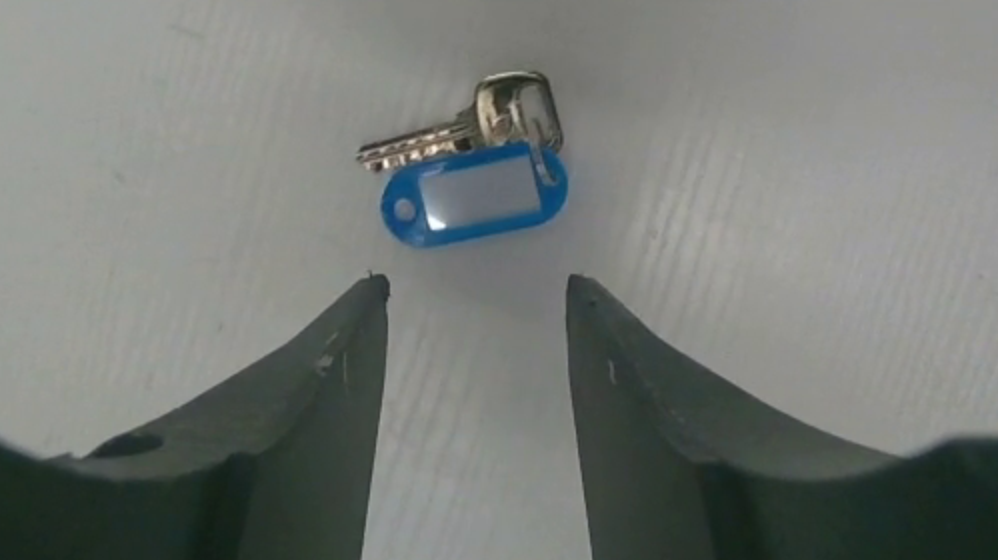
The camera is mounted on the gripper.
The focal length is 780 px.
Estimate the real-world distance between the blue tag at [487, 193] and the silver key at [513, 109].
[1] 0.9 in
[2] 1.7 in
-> 1
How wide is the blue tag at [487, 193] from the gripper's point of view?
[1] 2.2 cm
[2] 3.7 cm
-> 1
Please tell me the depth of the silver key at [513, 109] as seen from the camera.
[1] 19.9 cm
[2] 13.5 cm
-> 1
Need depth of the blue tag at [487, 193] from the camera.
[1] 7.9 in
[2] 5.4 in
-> 1
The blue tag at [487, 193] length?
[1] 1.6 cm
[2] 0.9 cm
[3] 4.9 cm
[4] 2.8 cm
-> 3
